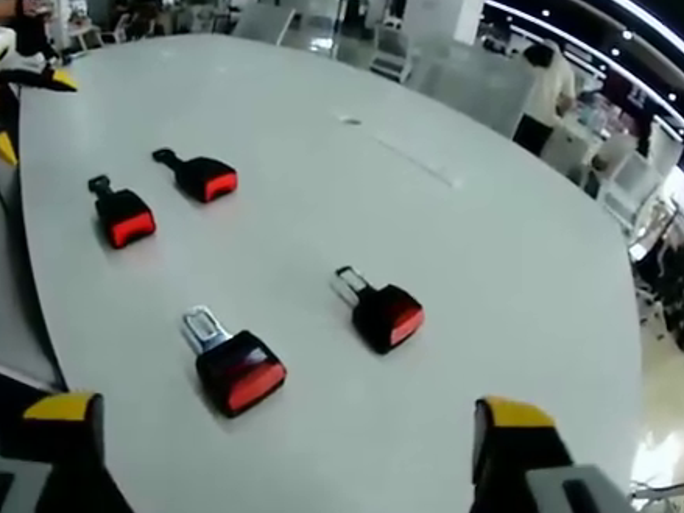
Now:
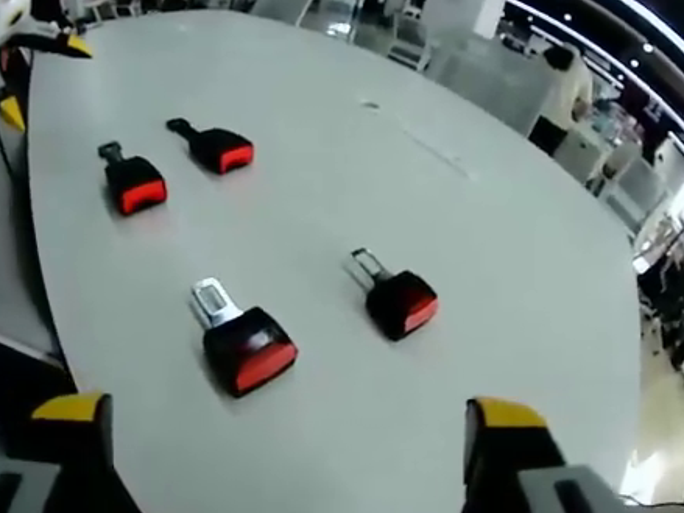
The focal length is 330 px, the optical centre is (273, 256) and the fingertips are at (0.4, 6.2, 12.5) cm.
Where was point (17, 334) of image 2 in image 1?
[20, 366]
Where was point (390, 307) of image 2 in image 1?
[376, 322]
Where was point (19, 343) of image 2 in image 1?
[22, 375]
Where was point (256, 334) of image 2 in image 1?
[246, 356]
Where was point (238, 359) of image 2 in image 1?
[230, 380]
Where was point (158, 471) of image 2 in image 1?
[158, 489]
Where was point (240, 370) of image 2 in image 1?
[232, 391]
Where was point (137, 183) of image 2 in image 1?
[127, 216]
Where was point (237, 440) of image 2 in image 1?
[233, 457]
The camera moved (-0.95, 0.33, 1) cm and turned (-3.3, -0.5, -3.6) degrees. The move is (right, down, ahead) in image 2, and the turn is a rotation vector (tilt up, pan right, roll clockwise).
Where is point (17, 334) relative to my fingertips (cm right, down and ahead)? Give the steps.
Match in image 1: (20, 366)
Lens distortion: too large to triangulate
Estimated depth ~ 17.6 cm
Right of the camera ~ -18.0 cm
Down from the camera ~ 5.5 cm
From the fingertips = (right, down, depth) - fingertips = (-18.0, 5.5, 17.6) - (0.4, 6.2, 12.5) = (-18.4, -0.7, 5.1) cm
Between the fingers? no
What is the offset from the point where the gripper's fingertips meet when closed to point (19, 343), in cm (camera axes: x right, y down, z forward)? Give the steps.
Match in image 1: (22, 375)
Lens distortion: too large to triangulate
Estimated depth ~ 17.3 cm
Right of the camera ~ -17.7 cm
Down from the camera ~ 6.1 cm
From the fingertips = (right, down, depth) - fingertips = (-17.7, 6.1, 17.3) - (0.4, 6.2, 12.5) = (-18.1, -0.1, 4.8) cm
Between the fingers? no
